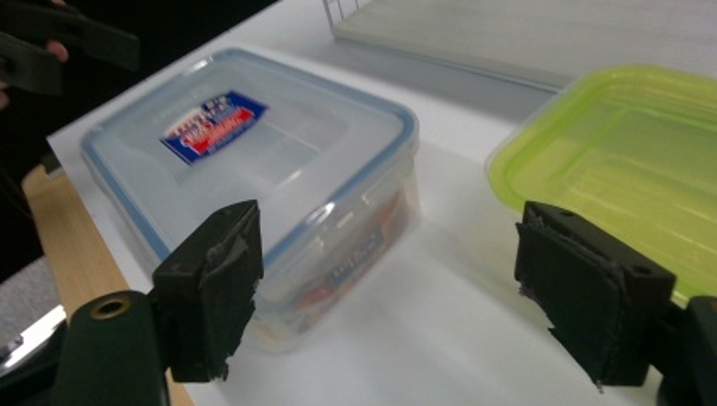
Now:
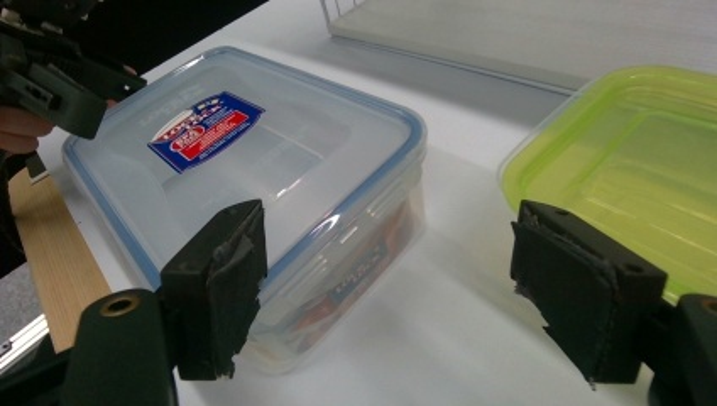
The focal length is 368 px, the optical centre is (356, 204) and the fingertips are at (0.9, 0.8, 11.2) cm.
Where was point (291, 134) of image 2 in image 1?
[292, 130]
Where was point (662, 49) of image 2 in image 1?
[649, 50]
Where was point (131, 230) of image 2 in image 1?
[145, 218]
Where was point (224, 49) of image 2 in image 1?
[231, 51]
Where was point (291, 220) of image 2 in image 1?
[289, 208]
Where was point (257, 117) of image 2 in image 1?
[262, 114]
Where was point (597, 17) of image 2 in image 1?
[589, 19]
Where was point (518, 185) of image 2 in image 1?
[503, 176]
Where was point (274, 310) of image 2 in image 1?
[276, 286]
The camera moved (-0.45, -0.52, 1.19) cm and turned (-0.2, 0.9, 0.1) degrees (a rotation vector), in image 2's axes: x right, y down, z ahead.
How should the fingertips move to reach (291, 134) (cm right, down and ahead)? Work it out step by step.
Match in image 1: (292, 130)
Lens distortion: small
Corrected for the turn = (292, 130) rotated by (0.2, -0.9, -0.1) degrees = (286, 129)
Disparity in x = 286 - 291 = -5 px, too small to triangulate
Depth by eye ≈ 16.9 cm
Right of the camera = (x - centre x) * depth / focal length = (291 - 356) * 16.9 / 368 = -3.0 cm
Down from the camera = (y - centre y) * depth / focal length = (134 - 204) * 16.9 / 368 = -3.2 cm
Offset = (right, down, depth) - fingertips = (-3.0, -3.2, 16.9) - (0.9, 0.8, 11.2) = (-3.9, -4.0, 5.7) cm
Between the fingers? no
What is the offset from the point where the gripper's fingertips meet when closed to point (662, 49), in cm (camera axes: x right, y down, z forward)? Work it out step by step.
Match in image 1: (649, 50)
Lens distortion: small
Corrected for the turn = (649, 50) rotated by (0.2, -0.9, -0.1) degrees = (640, 50)
Disparity in x = 640 - 662 = -22 px
Pixels from centre = 640 - 356 = 284 px
Depth = (focal length * move right - pixels from centre * move ahead) / disparity = (368 * (-0.45) - 284 * 1.19) / (-22) = (-165.6 - 337.96) / (-22) = -503.56 / (-22) = 22.9 cm
Right of the camera ≈ 19.2 cm
Down from the camera ≈ -9.7 cm
Offset = (right, down, depth) - fingertips = (19.2, -9.7, 22.9) - (0.9, 0.8, 11.2) = (18.3, -10.5, 11.7) cm
Between the fingers? no
